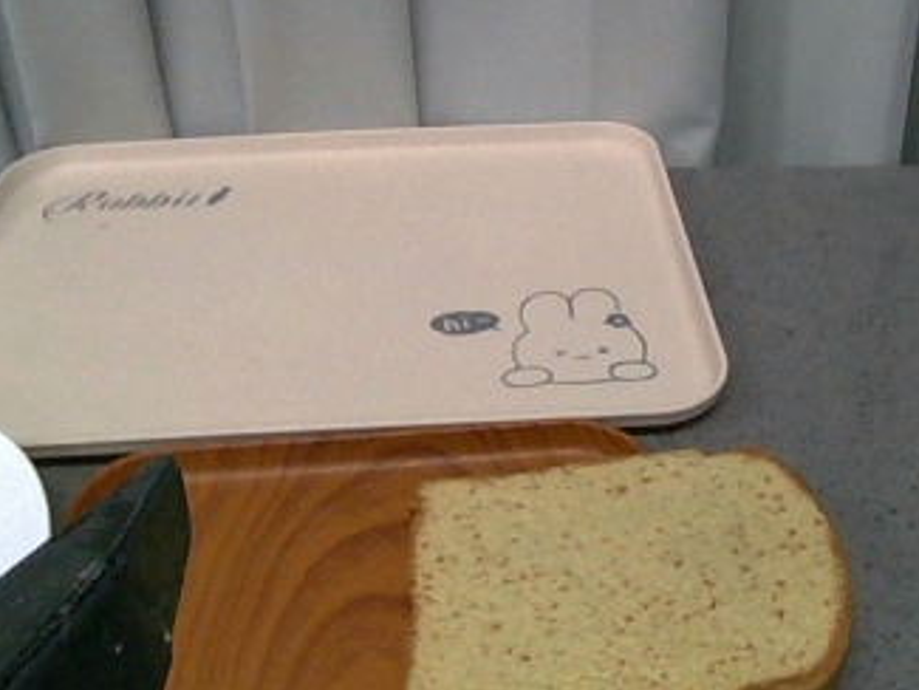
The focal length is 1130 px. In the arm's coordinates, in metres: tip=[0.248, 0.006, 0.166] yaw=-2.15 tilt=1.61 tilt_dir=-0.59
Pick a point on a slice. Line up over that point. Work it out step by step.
Slice: pixel (615, 615)
Spot straight below the gripper: below the picture
Gap right in the picture ≈ 0.011 m
Gap up in the picture ≈ 0.179 m
Picture right, in the arm's axes = (cos(yaw), sin(yaw)) = (cos(-2.15), sin(-2.15)) = (-0.547, -0.837)
Picture up, in the arm's axes = (-sin(yaw), cos(yaw)) = (0.837, -0.547)
Move = gap right * picture right + gap up * picture up = 0.011 * (-0.547, -0.837) + 0.179 * (0.837, -0.547) = (0.144, -0.107) m
Target = tip + move = (0.248, 0.006) + (0.144, -0.107) = (0.392, -0.101) m
Length of the move = sqrt(0.144^2 + (-0.107)^2) = 0.179 m
Lined up before the move (within 0.02 m)? 0.179 >= 0.02, so no
